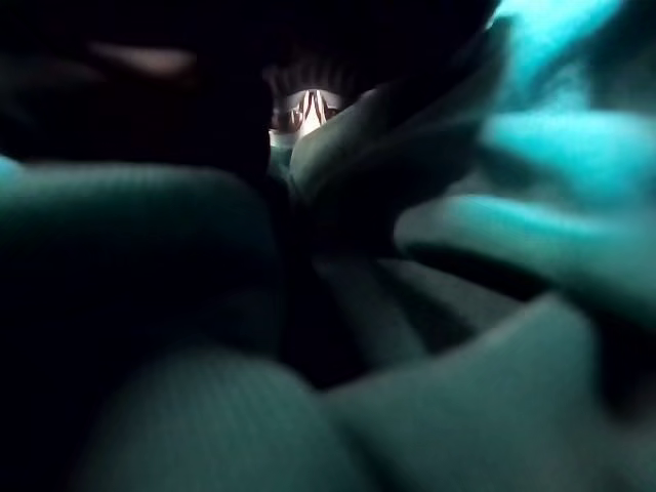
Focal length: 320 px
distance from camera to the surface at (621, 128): 2.5 inches
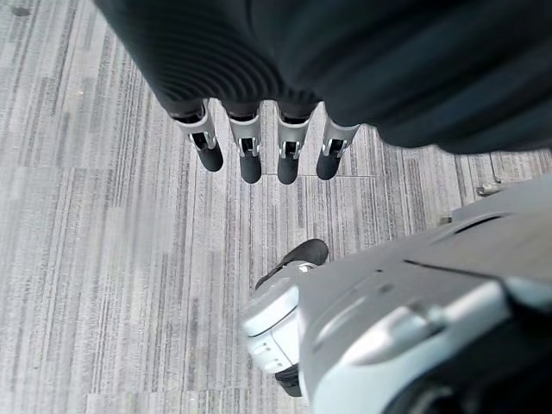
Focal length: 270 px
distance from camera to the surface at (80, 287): 19.1 inches
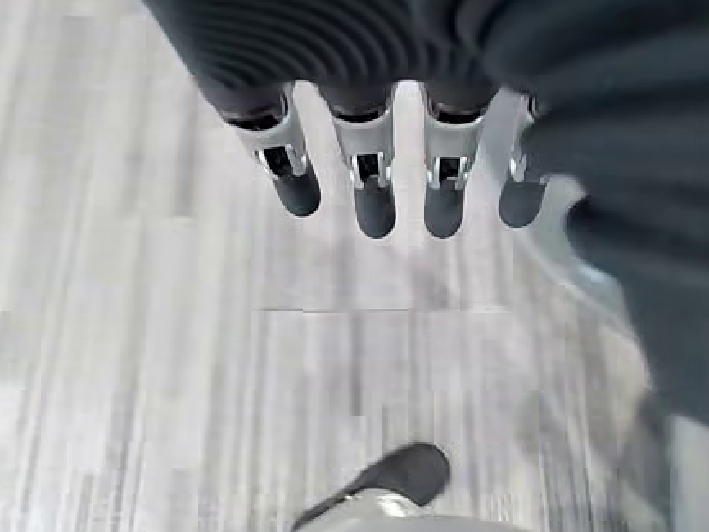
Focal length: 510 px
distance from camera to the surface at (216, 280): 24.4 inches
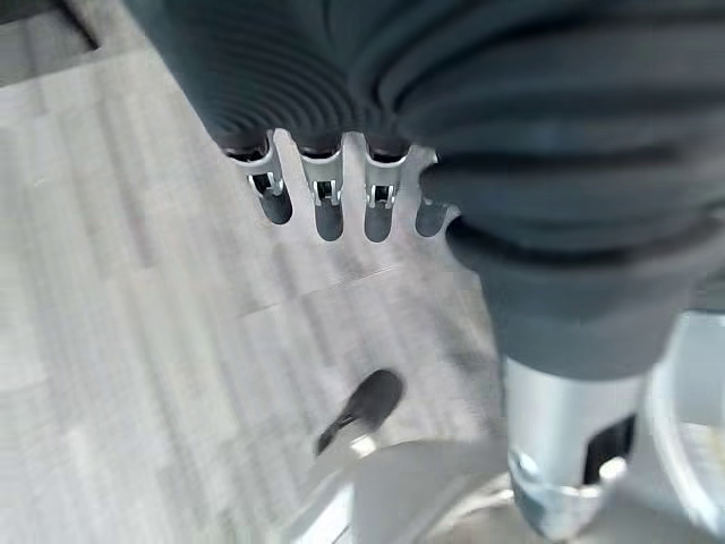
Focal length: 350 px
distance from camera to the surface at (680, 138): 1.8 inches
